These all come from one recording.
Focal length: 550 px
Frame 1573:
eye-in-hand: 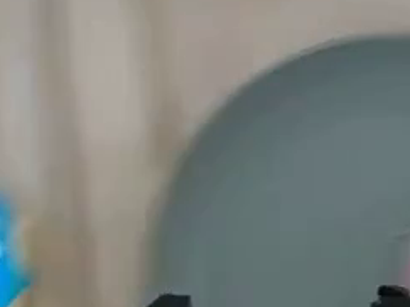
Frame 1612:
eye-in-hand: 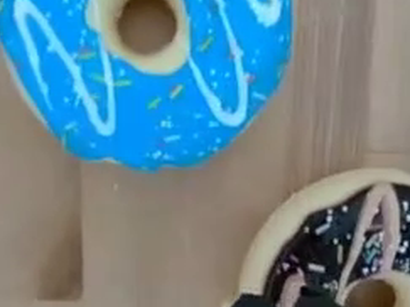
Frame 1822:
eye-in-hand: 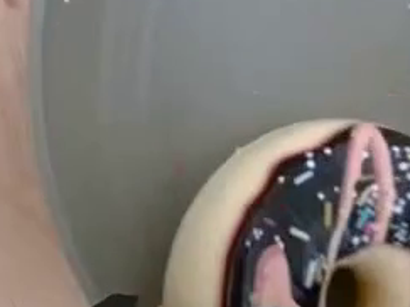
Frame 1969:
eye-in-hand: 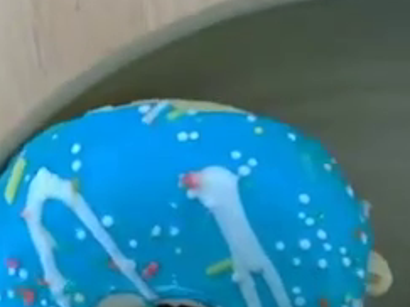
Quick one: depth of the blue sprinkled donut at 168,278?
Approximately 8.1 cm.
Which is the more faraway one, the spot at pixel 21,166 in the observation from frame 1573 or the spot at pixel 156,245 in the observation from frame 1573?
The spot at pixel 21,166 in the observation from frame 1573 is further.
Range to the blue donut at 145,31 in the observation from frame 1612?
Somewhere near 16.3 cm.
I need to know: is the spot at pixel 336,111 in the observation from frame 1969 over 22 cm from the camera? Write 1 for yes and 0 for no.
0
